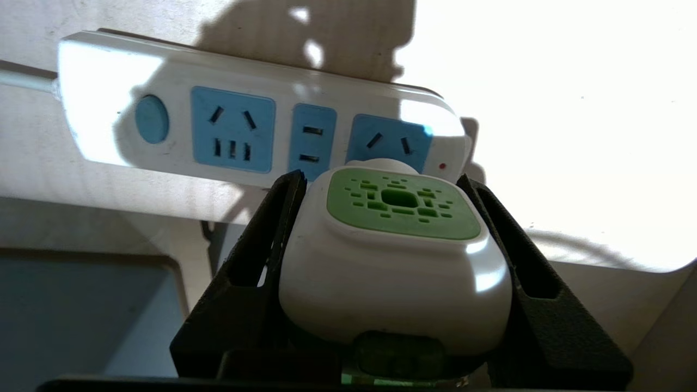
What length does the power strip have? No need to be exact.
16 cm.

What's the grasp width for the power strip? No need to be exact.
5 cm.

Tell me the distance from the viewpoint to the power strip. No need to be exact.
13 cm.

